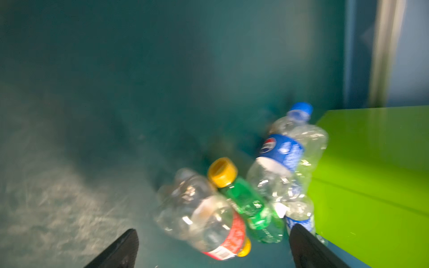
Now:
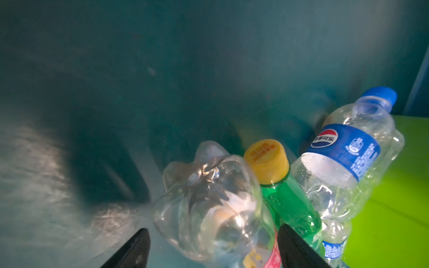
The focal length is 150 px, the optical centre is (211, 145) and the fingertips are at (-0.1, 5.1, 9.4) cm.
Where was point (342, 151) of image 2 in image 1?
[276, 153]
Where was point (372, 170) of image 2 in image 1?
[308, 159]
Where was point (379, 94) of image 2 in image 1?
[299, 108]
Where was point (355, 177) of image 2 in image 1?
[289, 169]
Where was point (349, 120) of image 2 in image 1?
[282, 129]
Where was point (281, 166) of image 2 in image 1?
[230, 173]
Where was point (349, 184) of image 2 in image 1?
[287, 173]
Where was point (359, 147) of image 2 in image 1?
[289, 148]
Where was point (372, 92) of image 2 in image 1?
[295, 107]
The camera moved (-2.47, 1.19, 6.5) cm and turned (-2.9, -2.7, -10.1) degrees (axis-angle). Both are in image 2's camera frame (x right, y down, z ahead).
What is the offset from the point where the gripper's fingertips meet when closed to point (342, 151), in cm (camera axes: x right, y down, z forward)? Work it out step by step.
Match in image 1: (276, 153)
Lens distortion: small
Corrected for the turn = (276, 153) rotated by (2.9, 2.7, 10.1) degrees = (282, 158)
Shift in x = 282 - 342 = -60 px
Pixels from centre = 282 - 211 = 71 px
Depth = (focal length * move right - pixels from centre * move ahead) / shift = (150 * (-2.47) - 71 * 6.5) / (-60) = (-370.5 - 461.5) / (-60) = -832 / (-60) = 13.9 cm
Right of the camera = (x - centre x) * depth / focal length = (342 - 211) * 13.9 / 150 = 12.1 cm
Down from the camera = (y - centre y) * depth / focal length = (151 - 145) * 13.9 / 150 = 0.6 cm
Offset = (right, down, depth) - fingertips = (12.1, 0.6, 13.9) - (-0.1, 5.1, 9.4) = (12.2, -4.5, 4.5) cm
Would the fingertips close on that exact spot? no
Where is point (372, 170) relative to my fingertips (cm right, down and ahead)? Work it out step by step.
Match in image 1: (308, 159)
Lens distortion: small
Corrected for the turn = (308, 159) rotated by (2.9, 2.7, 10.1) degrees = (314, 170)
Shift in x = 314 - 372 = -58 px
Pixels from centre = 314 - 211 = 103 px
Depth = (focal length * move right - pixels from centre * move ahead) / shift = (150 * (-2.47) - 103 * 6.5) / (-58) = (-370.5 - 669.5) / (-58) = -1040 / (-58) = 17.9 cm
Right of the camera ≈ 19.3 cm
Down from the camera ≈ 2.7 cm
Offset = (right, down, depth) - fingertips = (19.3, 2.7, 17.9) - (-0.1, 5.1, 9.4) = (19.4, -2.4, 8.5) cm
Would the fingertips close on that exact spot? no
